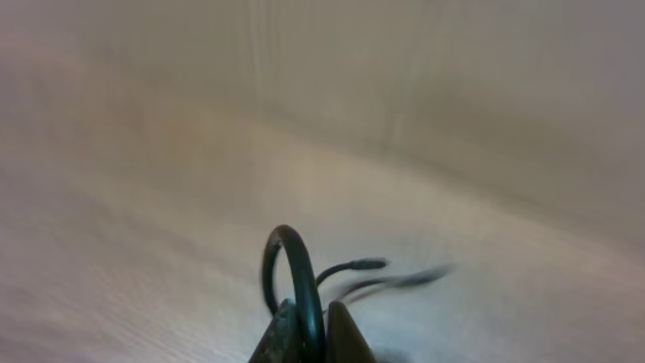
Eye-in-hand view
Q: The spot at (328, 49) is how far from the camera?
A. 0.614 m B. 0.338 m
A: B. 0.338 m
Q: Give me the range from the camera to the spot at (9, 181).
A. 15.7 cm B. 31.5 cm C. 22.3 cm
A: B. 31.5 cm
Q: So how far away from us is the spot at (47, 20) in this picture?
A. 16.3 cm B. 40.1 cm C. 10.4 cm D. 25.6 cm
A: B. 40.1 cm
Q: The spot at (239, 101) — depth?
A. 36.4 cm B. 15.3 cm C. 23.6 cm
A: A. 36.4 cm
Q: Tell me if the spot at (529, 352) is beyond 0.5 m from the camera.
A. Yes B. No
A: B. No
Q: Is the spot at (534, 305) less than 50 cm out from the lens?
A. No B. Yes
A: B. Yes
